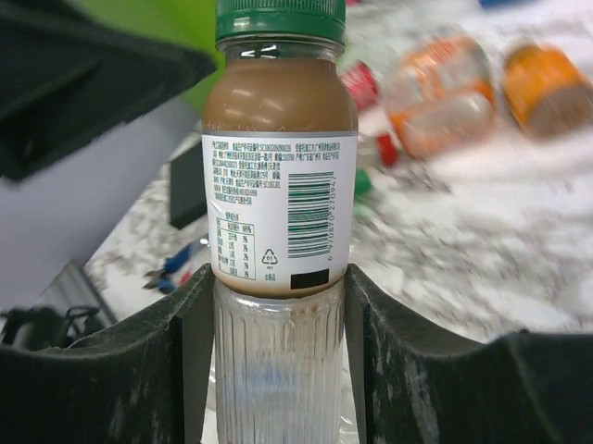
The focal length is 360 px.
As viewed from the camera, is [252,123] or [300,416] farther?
[300,416]

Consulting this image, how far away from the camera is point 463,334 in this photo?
1.050 feet

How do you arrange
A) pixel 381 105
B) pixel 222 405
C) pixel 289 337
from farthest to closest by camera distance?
pixel 381 105 > pixel 289 337 > pixel 222 405

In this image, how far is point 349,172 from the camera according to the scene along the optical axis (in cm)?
11.2

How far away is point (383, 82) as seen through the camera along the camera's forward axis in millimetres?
488

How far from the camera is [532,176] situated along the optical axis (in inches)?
14.21

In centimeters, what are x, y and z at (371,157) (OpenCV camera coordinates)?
(8.6, -8.1, 43.8)

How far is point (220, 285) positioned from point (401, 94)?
0.404 m

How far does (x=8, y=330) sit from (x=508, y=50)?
693 millimetres

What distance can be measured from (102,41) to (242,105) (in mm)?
83

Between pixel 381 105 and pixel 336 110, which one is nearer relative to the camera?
pixel 336 110

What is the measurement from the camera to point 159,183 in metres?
0.713

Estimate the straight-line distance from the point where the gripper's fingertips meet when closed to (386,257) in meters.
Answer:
0.266

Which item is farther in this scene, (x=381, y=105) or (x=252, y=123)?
(x=381, y=105)

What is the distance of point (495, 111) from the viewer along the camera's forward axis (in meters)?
0.382

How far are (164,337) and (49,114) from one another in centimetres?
11.6

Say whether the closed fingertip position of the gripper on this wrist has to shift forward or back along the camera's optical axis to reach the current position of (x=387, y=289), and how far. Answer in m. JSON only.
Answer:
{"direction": "forward", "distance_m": 0.227}

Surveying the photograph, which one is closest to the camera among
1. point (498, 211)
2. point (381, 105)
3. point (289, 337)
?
point (289, 337)

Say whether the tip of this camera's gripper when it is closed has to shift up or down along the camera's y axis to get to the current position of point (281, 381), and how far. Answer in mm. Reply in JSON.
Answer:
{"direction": "down", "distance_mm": 31}

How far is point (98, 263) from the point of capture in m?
0.676

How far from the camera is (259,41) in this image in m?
0.097

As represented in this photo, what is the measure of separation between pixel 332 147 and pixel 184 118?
29.35 inches

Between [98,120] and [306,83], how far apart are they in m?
0.098

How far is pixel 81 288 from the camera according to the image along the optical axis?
66.3cm

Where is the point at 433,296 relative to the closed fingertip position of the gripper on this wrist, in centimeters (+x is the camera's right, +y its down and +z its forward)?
(13.5, 5.0, 20.1)

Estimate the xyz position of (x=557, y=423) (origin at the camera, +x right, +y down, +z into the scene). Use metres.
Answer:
(0.021, 0.016, 0.029)

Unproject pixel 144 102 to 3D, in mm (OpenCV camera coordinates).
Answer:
(-65, -51, 150)
